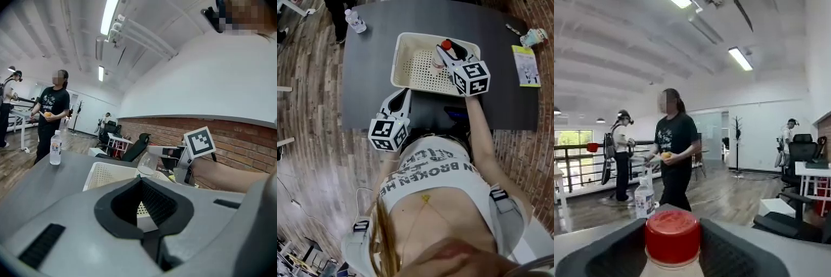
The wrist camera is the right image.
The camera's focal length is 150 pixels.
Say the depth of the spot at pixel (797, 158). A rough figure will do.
2.5 m
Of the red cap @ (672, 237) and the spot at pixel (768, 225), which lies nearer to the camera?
The red cap @ (672, 237)
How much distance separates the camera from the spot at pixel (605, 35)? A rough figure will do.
3.0 m
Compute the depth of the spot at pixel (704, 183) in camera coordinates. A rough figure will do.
3.7 m
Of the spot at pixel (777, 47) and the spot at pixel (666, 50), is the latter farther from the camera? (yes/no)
Yes
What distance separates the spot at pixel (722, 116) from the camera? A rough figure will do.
5.3 m
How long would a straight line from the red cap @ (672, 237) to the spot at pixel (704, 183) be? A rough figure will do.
3.8 m
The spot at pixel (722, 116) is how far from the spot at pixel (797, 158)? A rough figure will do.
3.1 m
